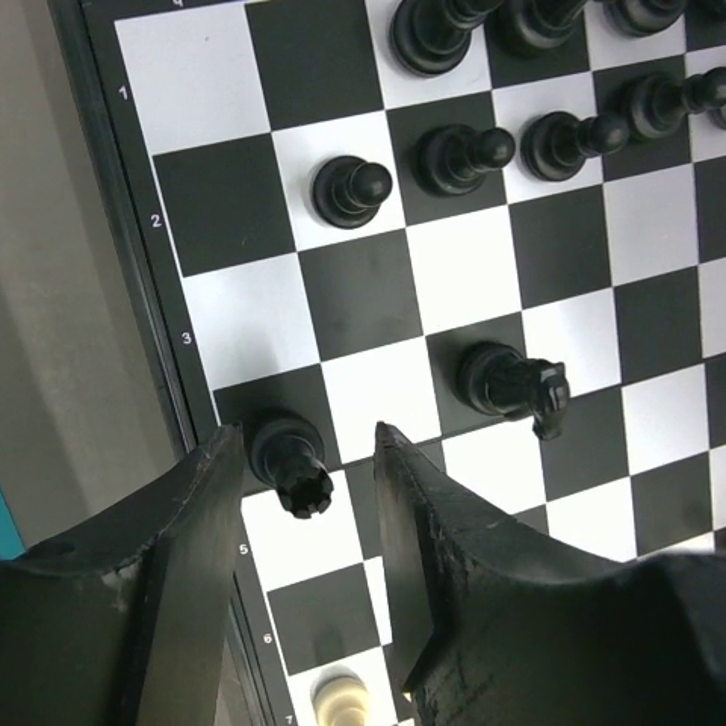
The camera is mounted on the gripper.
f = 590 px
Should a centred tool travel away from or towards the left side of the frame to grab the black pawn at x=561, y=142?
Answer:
away from
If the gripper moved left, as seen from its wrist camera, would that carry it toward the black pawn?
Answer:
no
